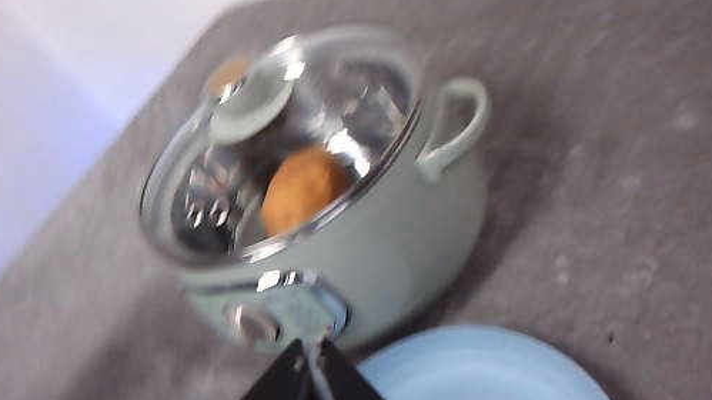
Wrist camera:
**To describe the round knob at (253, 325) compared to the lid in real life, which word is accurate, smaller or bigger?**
smaller

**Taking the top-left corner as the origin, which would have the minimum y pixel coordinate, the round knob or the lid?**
the lid

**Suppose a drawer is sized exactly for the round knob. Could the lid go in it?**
no

